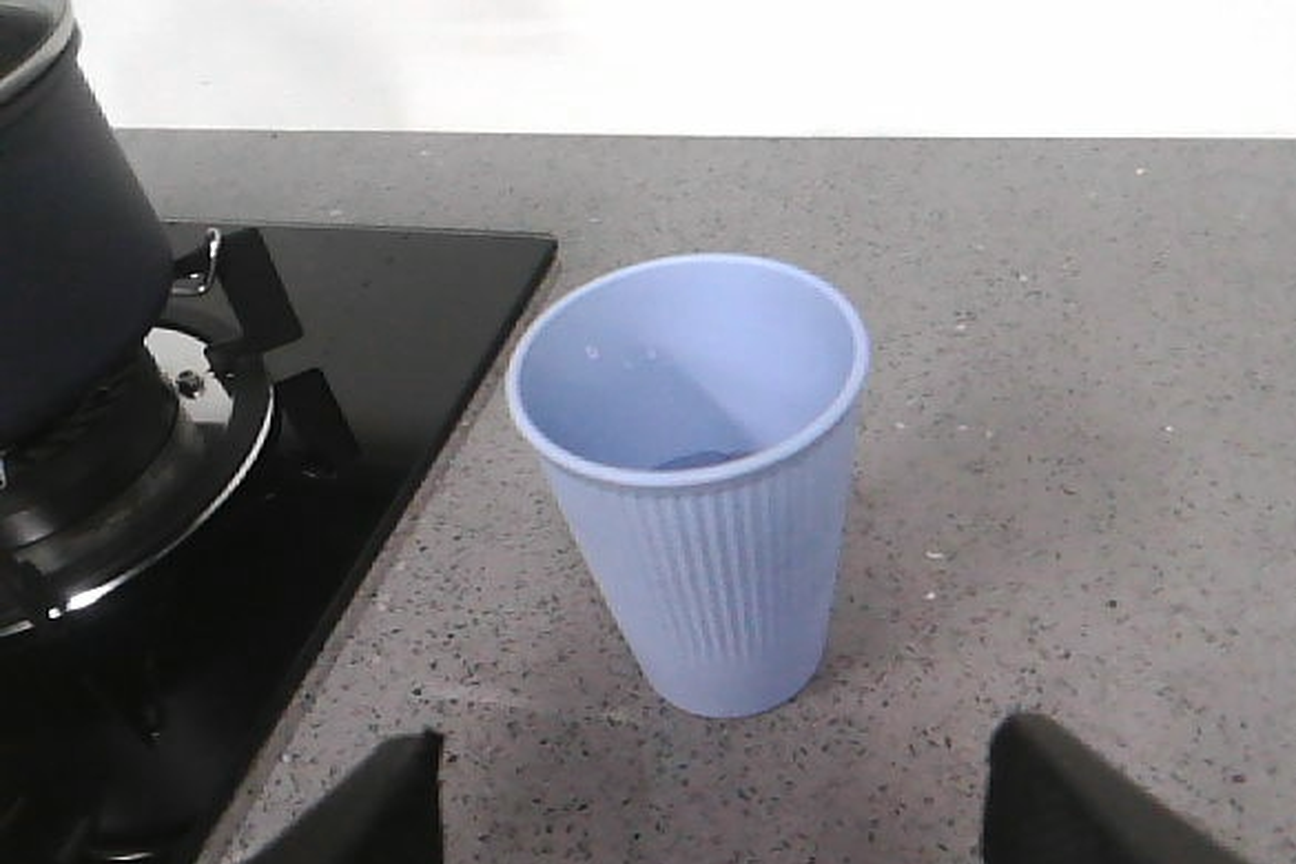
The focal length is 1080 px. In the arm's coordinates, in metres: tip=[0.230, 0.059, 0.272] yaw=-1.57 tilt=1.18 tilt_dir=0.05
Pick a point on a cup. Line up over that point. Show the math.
Cup: at (694, 477)
Going straight down, the gripper lands: below the image
Gap right in the image ≈ -0.009 m
Gap up in the image ≈ 0.099 m
Image right, in the arm's axes = (cos(yaw), sin(yaw)) = (cos(-1.57), sin(-1.57)) = (0.001, -1.000)
Image up, in the arm's axes = (-sin(yaw), cos(yaw)) = (1.000, 0.001)
Move = gap right × image right + gap up × image up = -0.009 × (0.001, -1.000) + 0.099 × (1.000, 0.001) = (0.099, 0.009) m
Goal = tip + move = (0.230, 0.059) + (0.099, 0.009) = (0.329, 0.068) m
Length of the move = √(0.099² + 0.009²) = 0.099 m
Lined up before the move (within 0.02 m)? 0.099 ≥ 0.02, so no
